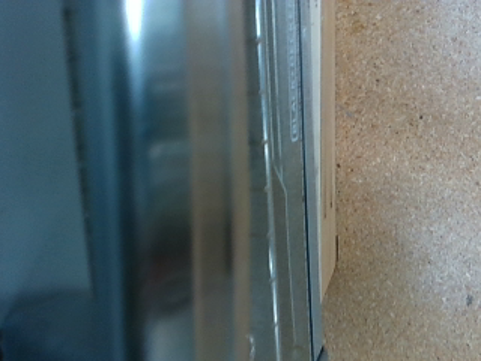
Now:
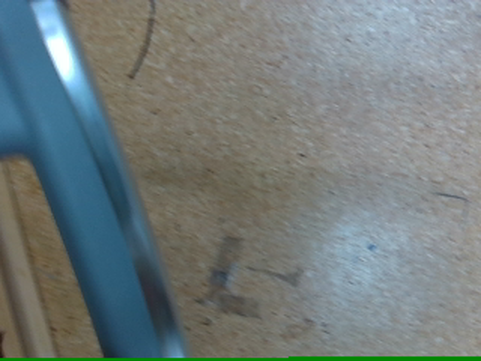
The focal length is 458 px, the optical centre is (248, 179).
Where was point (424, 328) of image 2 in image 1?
out of view
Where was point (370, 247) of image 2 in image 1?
out of view
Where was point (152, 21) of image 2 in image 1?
out of view
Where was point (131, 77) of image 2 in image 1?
out of view
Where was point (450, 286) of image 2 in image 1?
out of view
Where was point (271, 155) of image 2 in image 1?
out of view
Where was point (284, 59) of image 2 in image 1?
out of view
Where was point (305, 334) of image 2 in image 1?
out of view
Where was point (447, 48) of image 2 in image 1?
out of view
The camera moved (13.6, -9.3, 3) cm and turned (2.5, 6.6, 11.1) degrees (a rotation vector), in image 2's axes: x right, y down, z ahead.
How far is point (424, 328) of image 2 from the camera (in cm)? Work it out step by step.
Match in image 1: out of view, so can't triangulate
Depth by eye ≈ 23.8 cm
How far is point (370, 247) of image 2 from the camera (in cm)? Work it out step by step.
Match in image 1: out of view, so can't triangulate
Depth by eye ≈ 23.6 cm
